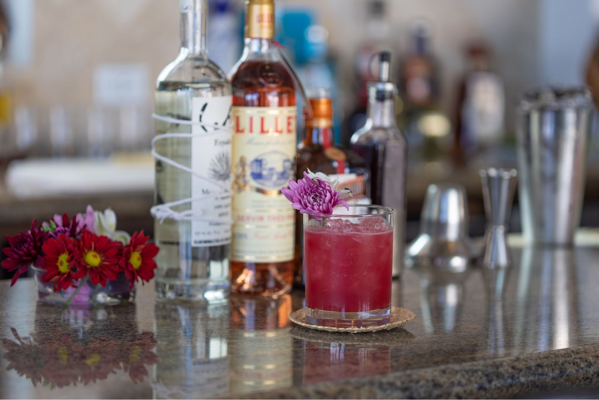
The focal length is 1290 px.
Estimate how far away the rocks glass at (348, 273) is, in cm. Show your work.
Edges: (348, 205), (348, 327)
True size ≈ 10.8 cm
Size in the image = 327 − 205 = 122 px
Depth = focal length × true size ÷ size in the image = 1290 × 10.8 ÷ 122 = 114.2 cm
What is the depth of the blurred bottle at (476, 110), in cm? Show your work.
Edges: (482, 42), (479, 152)
True size ≈ 28.7 cm
Size in the image = √((482 − 479)² + (152 − 42)²) = 110 px
Depth = focal length × true size ÷ size in the image = 1290 × 28.7 ÷ 110 = 336.6 cm
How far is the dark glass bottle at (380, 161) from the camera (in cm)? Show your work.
Edges: (368, 83), (400, 274)
True size ≈ 20.7 cm
Size in the image = √((400 − 368)² + (274 − 83)²) = 194 px
Depth = focal length × true size ÷ size in the image = 1290 × 20.7 ÷ 194 = 137.6 cm
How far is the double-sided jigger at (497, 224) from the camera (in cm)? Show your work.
Edges: (498, 167), (498, 269)
True size ≈ 11.6 cm
Size in the image = 269 − 167 = 102 px
Depth = focal length × true size ÷ size in the image = 1290 × 11.6 ÷ 102 = 146.7 cm
